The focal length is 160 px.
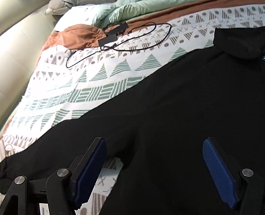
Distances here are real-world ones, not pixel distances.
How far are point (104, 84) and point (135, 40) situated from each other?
214mm

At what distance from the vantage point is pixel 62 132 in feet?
1.082

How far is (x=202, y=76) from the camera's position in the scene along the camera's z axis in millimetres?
252

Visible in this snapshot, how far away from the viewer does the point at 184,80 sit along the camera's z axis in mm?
266

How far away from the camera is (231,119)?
179 millimetres

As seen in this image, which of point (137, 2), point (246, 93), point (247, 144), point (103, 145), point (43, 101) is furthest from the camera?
point (137, 2)

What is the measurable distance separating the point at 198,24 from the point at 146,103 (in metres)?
0.343

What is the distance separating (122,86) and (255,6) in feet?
1.688

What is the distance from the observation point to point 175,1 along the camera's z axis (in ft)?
2.133

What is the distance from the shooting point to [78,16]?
2.736ft

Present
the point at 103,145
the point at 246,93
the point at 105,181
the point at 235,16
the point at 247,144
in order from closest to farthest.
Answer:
the point at 103,145, the point at 247,144, the point at 246,93, the point at 105,181, the point at 235,16

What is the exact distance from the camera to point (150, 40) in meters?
0.488

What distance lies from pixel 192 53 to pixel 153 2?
572 mm

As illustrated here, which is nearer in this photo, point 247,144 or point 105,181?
point 247,144

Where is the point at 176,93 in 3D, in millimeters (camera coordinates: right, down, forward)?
(70, -21, 253)

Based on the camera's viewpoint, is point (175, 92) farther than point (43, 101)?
No

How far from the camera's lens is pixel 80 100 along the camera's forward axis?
1.424 feet

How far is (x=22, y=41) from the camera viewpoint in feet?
2.704

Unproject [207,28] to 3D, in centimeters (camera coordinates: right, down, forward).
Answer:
(21.1, -22.7, 39.0)

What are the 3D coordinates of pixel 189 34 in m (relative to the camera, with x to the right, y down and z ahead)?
(0.162, -0.211, 0.413)

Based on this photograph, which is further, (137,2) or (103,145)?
(137,2)

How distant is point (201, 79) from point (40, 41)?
1108mm

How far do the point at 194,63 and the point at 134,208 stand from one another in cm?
26.5
